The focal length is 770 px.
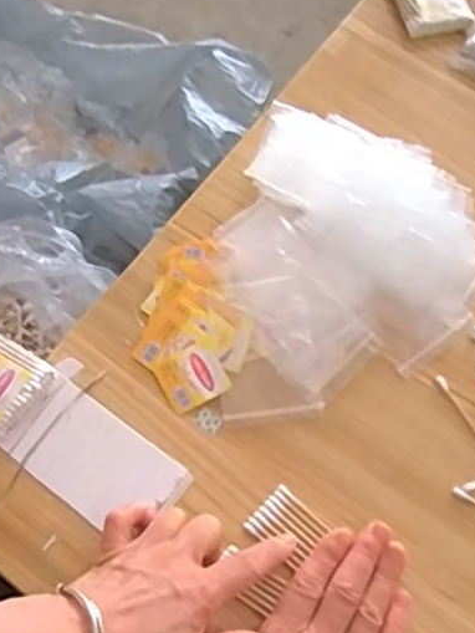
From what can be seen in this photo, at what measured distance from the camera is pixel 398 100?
632 millimetres

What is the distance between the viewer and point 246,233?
1.808ft

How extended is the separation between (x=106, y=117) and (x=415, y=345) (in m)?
0.81

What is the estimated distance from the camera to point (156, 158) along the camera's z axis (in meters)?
1.10

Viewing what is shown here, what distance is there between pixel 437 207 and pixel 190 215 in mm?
172

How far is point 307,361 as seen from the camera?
1.714 ft

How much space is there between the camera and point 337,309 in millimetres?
529

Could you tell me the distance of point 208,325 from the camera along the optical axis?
1.722 ft

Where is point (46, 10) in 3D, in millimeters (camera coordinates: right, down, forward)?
(-302, -485, 1187)

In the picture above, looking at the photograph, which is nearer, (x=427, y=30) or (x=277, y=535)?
(x=277, y=535)

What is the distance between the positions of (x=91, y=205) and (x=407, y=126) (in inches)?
17.71

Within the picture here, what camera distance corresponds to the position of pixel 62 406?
0.50 metres

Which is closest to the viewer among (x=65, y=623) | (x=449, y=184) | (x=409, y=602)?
(x=65, y=623)

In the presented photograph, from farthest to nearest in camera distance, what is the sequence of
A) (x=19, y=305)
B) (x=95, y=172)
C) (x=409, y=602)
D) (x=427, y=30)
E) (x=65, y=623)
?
(x=95, y=172) > (x=19, y=305) > (x=427, y=30) > (x=409, y=602) > (x=65, y=623)

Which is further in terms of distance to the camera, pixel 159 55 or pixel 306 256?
pixel 159 55

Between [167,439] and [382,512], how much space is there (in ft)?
0.46

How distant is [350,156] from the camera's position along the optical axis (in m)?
0.55

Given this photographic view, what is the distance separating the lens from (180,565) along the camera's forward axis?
0.43 metres

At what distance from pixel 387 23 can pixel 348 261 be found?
0.788 feet

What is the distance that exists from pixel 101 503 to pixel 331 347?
0.595ft

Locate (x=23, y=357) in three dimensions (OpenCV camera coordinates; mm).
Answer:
(-143, 27, 504)

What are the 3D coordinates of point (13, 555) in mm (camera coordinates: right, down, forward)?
(-138, 147, 466)

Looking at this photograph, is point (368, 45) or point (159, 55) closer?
point (368, 45)
